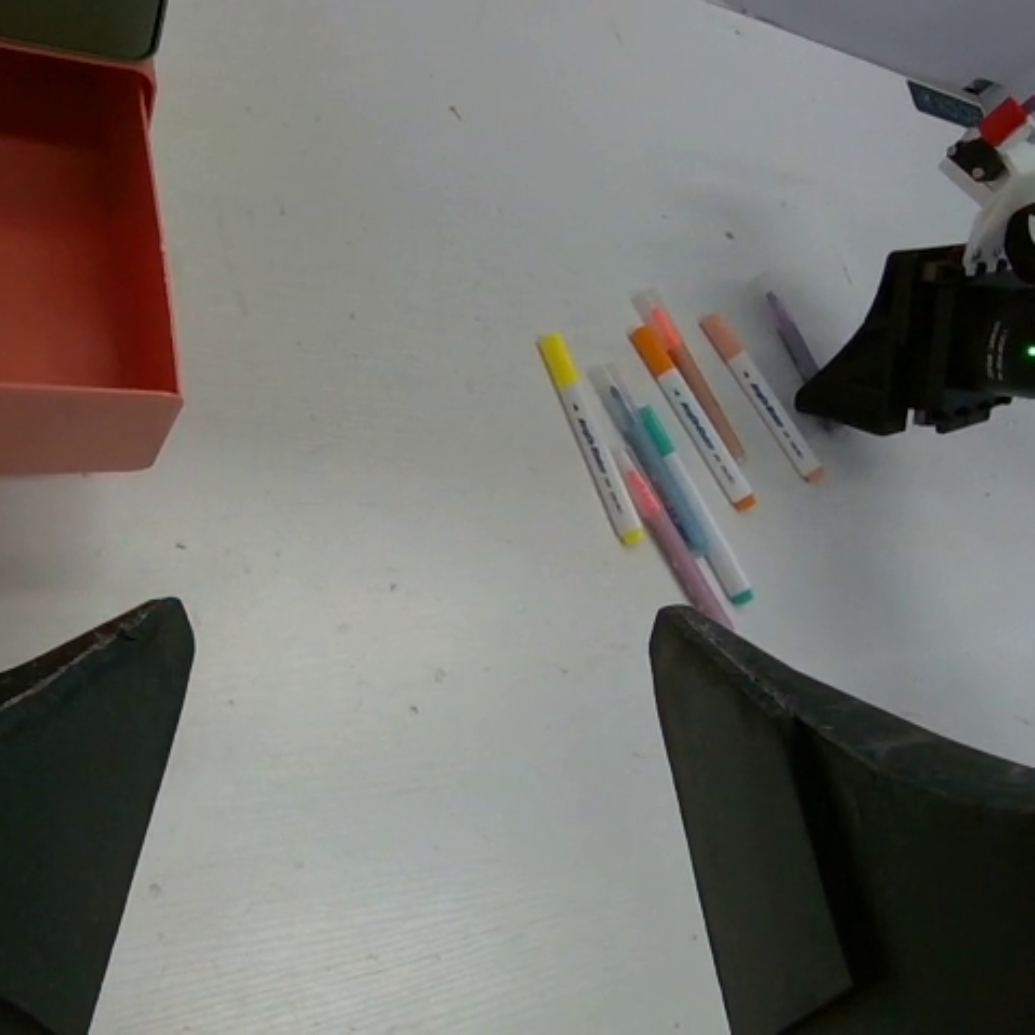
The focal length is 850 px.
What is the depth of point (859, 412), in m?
0.501
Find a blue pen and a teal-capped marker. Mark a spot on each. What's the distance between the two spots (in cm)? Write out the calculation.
Blue pen: pixel (609, 387), depth ≈ 47.4 cm
Teal-capped marker: pixel (719, 555), depth ≈ 46.9 cm
Difference across the image ≈ 11.1 cm
Depth difference = 47.4 − 46.9 = 0.5 cm
Total distance = √(difference across the image² + depth difference²) = √(11.1² + 0.5²) = 11.1 cm
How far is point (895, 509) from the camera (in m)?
0.558
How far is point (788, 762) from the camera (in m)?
0.089
